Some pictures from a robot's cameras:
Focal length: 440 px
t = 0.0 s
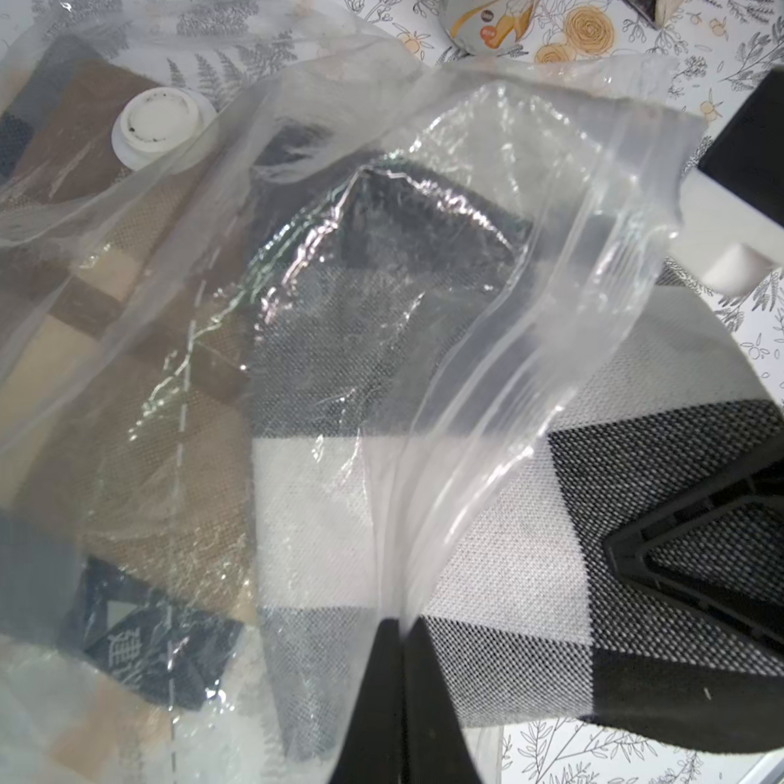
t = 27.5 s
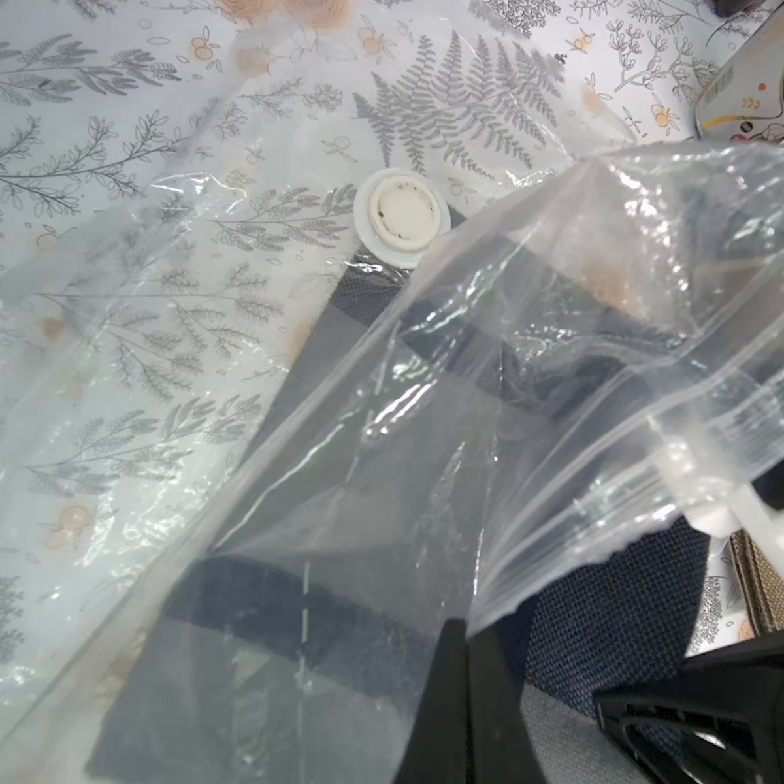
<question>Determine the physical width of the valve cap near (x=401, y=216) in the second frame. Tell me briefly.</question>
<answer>I'd estimate 0.054m.</answer>
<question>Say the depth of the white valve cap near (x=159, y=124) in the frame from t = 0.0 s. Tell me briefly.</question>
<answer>About 0.280m from the camera.</answer>
